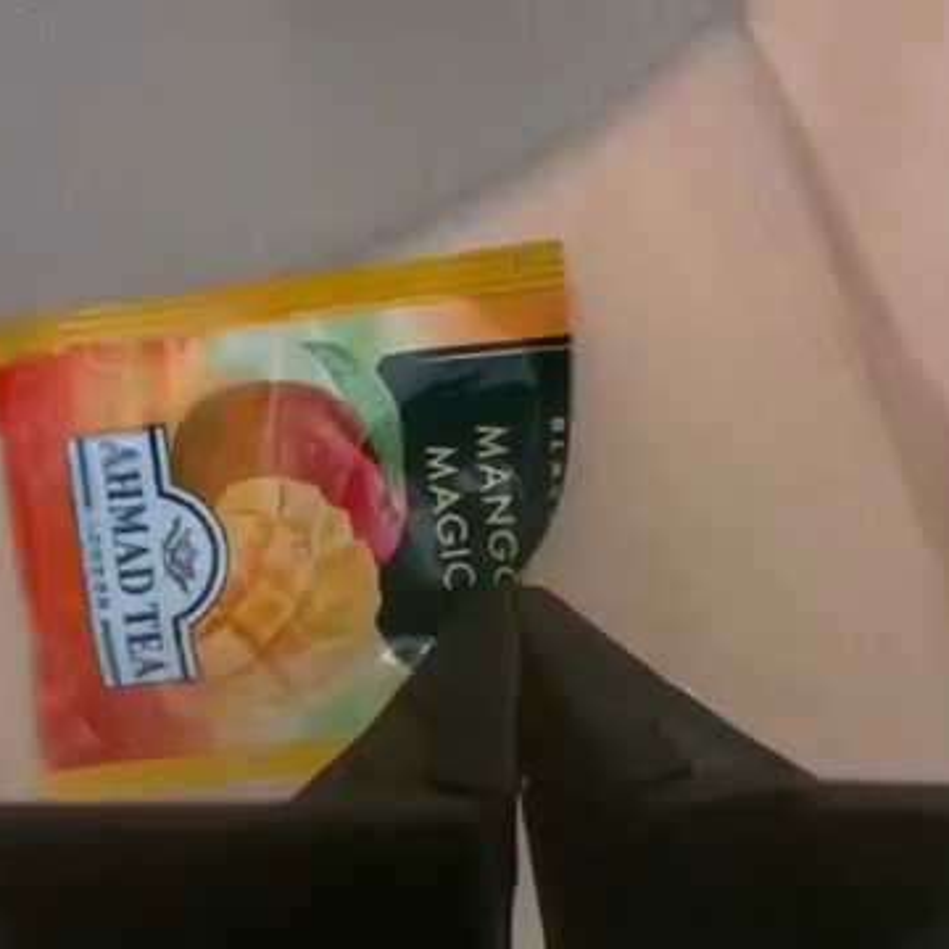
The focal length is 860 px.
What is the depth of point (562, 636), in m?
0.09
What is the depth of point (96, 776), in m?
0.11
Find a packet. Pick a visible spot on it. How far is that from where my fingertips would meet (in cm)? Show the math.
Where the fingertips would meet: pixel (513, 626), depth ≈ 10.9 cm
Packet: pixel (283, 438), depth ≈ 10.9 cm
Ahead = object depth − fingertip depth = 10.9 − 10.9 = 0.0 cm
Right of the fingertips ≈ -2.9 cm
Down from the fingertips ≈ -2.4 cm
Straight-line distance = √(ahead² + right² + down²) = √(0.0² + (-2.9)² + (-2.4)²) = 3.8 cm
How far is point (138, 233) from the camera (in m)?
0.12
